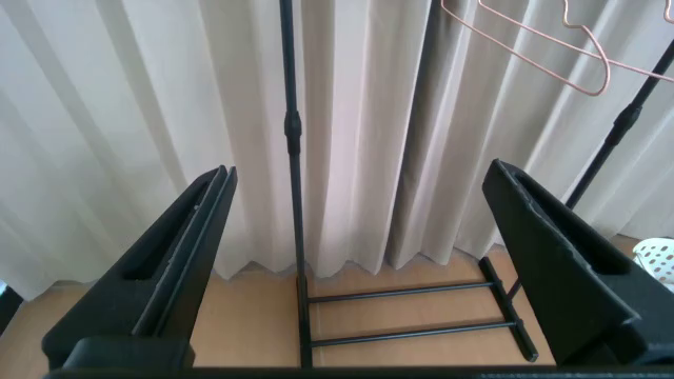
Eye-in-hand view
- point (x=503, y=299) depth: 1.27m
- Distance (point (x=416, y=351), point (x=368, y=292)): 0.27m
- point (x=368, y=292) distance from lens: 1.31m
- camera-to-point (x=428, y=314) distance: 1.26m
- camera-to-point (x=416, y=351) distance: 1.16m
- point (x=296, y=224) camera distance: 0.86m
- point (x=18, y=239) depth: 1.10m
